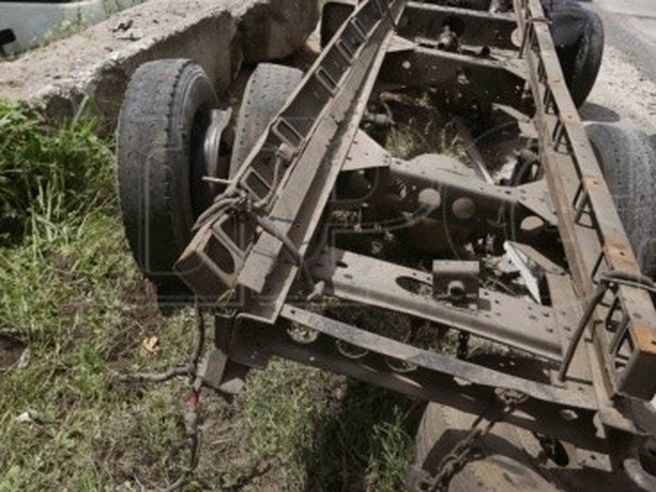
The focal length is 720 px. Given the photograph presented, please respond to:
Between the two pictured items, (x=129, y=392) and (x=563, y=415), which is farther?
(x=129, y=392)

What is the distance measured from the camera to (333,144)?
10.7 feet

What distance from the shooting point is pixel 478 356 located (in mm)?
2404

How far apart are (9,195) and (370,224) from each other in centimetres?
191

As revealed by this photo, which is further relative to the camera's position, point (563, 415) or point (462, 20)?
point (462, 20)

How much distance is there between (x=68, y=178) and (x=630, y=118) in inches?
212

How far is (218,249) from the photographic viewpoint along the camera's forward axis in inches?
88.9

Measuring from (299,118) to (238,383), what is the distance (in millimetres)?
1496

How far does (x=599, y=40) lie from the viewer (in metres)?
6.13

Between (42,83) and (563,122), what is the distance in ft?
9.66

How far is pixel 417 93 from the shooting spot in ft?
19.0

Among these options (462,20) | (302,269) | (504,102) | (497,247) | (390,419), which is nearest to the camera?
(302,269)

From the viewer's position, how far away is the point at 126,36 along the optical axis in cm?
500

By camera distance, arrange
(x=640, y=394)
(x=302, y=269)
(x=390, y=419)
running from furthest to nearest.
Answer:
(x=390, y=419)
(x=302, y=269)
(x=640, y=394)

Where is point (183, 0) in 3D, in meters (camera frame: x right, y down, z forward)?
(-1.22, -2.08, 6.06)

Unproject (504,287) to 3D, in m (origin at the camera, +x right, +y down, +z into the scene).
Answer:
(0.81, 0.19, 3.25)

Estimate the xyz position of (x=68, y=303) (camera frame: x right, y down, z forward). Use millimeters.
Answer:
(-1207, 263, 3441)

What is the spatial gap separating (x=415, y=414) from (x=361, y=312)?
0.76 meters

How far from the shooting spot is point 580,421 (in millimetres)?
2002

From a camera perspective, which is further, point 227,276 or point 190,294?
point 190,294

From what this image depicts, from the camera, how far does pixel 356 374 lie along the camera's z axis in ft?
6.94

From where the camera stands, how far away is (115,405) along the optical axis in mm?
2939

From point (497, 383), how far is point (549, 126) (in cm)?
206
